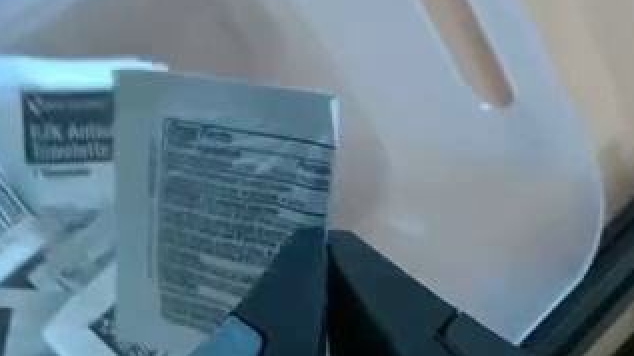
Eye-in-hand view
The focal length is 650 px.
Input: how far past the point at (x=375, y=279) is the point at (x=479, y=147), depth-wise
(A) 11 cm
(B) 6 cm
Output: (A) 11 cm
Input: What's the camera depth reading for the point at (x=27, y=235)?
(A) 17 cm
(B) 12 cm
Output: (A) 17 cm
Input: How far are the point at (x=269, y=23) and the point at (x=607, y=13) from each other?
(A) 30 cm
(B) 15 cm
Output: (B) 15 cm
